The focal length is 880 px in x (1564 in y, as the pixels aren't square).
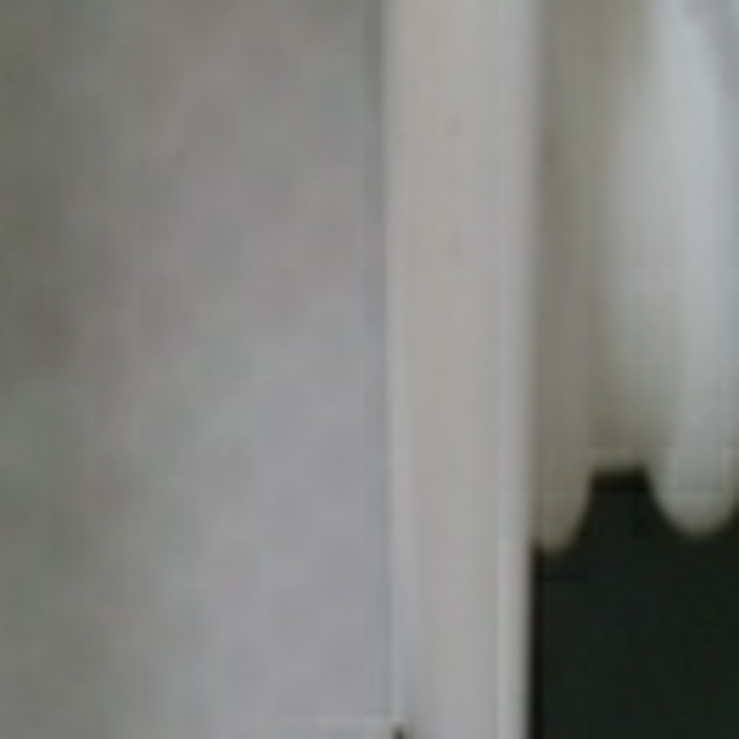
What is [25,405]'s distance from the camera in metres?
0.10

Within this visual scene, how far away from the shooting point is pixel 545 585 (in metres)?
0.11

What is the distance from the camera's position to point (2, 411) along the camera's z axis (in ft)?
0.34

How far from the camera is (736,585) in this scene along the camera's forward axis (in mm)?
110
